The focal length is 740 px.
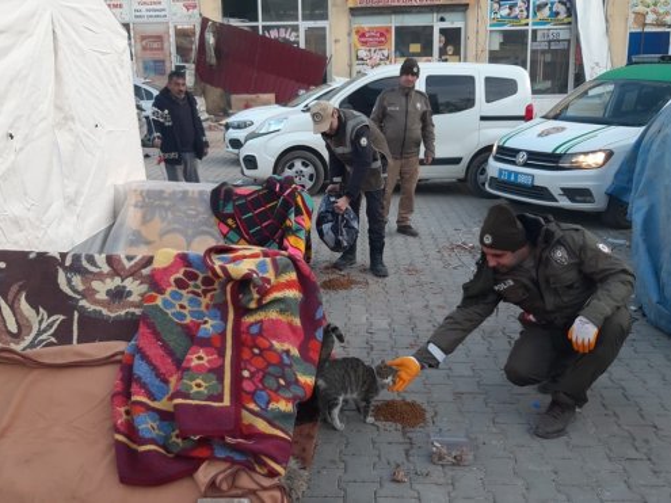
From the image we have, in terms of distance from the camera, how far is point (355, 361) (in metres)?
4.25

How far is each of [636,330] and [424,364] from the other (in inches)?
97.2

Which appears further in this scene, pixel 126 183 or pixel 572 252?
pixel 126 183

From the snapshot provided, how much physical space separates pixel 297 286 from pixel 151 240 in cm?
234

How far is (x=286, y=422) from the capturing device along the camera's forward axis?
3283mm

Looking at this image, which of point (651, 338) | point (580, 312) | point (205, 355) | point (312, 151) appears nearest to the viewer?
point (205, 355)

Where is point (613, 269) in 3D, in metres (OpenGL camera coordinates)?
(1.51, -0.10, -4.00)

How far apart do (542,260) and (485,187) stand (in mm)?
6322

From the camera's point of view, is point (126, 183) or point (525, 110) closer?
point (126, 183)

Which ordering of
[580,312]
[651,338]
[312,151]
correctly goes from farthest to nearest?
[312,151], [651,338], [580,312]

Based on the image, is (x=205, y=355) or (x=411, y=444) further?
(x=411, y=444)

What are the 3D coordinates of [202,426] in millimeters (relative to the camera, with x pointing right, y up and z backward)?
(-566, -745, -3135)

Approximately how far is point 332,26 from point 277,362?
1898 centimetres

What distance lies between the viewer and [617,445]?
407cm

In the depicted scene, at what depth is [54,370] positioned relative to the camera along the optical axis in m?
3.48

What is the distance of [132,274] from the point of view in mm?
3804

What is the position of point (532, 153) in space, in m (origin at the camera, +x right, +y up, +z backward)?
(2.38, 1.18, -8.90)

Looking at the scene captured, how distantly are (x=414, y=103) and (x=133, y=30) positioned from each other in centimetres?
1608

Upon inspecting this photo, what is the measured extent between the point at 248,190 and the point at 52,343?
200 cm

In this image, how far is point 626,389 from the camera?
474 centimetres

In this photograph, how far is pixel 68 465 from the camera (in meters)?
3.17

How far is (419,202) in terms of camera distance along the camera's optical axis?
10.8 meters

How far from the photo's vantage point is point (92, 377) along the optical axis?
136 inches
